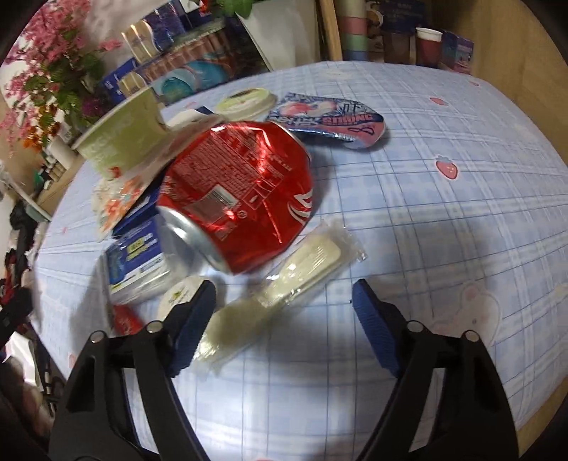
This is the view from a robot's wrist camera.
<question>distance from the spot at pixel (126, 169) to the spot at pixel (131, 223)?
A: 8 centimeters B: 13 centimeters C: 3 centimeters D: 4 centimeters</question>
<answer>D: 4 centimeters</answer>
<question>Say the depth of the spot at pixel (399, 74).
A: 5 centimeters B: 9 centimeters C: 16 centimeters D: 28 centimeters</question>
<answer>D: 28 centimeters</answer>
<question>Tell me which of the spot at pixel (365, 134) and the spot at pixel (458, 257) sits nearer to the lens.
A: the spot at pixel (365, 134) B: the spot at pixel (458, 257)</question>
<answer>B: the spot at pixel (458, 257)</answer>
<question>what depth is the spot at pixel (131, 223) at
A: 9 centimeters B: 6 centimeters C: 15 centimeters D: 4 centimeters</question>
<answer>C: 15 centimeters</answer>
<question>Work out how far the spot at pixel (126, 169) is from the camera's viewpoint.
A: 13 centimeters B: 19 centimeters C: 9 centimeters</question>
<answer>A: 13 centimeters</answer>
